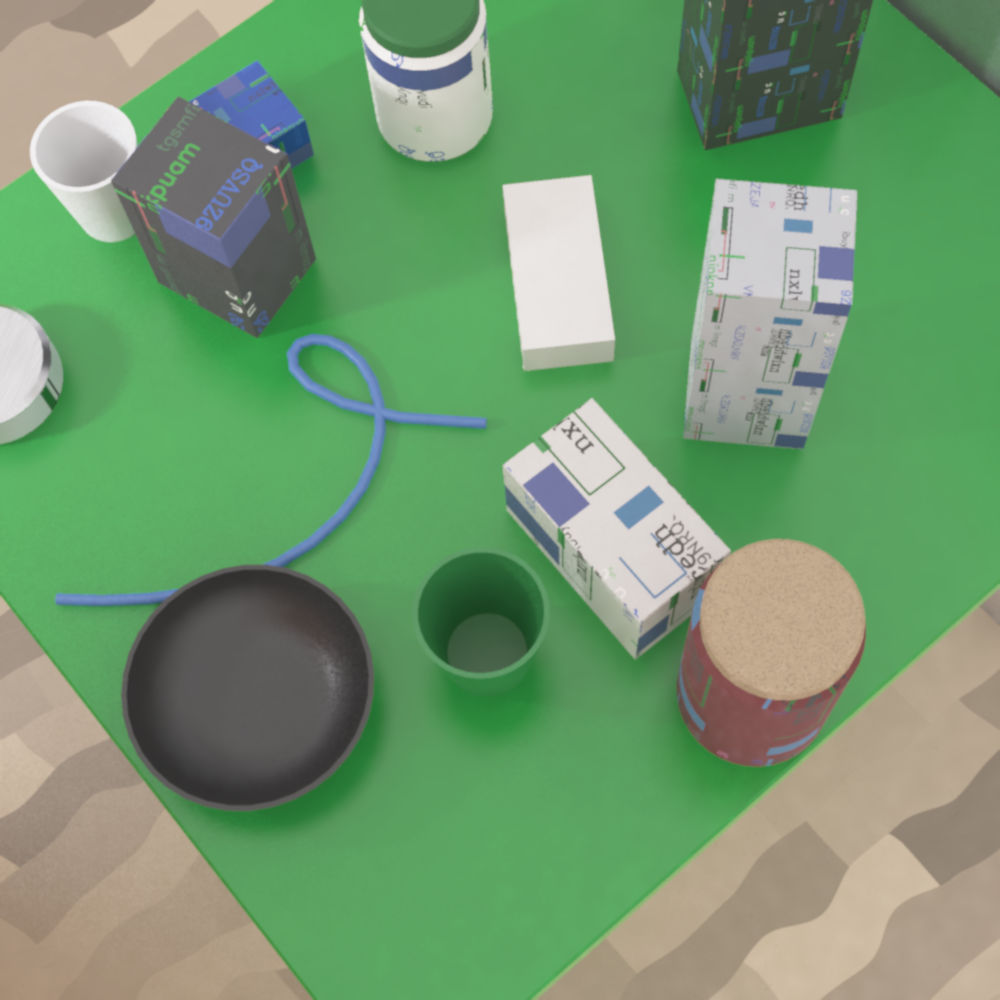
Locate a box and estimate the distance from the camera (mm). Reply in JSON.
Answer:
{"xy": [769, 311], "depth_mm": 868}

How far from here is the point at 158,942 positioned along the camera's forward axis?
159.2cm

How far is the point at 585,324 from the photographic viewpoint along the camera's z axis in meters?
1.029

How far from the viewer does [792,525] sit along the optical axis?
1.008 m

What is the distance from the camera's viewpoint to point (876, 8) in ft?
3.744

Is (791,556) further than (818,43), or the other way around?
(818,43)

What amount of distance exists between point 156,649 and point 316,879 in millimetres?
161

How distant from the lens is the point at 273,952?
1584 mm

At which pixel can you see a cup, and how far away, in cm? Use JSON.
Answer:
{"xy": [86, 160], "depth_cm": 108.4}

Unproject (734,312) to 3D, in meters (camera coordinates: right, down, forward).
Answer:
(0.122, -0.097, 0.873)

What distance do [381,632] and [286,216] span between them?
256 mm

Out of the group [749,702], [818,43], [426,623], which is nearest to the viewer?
[749,702]

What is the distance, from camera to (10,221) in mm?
1105

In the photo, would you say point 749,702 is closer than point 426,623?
Yes

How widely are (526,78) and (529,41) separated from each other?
30mm

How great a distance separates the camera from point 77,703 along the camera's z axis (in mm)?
1680

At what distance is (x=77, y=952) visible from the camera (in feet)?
5.220

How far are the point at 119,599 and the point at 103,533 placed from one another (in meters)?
0.047

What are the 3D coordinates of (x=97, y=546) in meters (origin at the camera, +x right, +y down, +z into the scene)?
(-0.244, 0.028, 1.020)
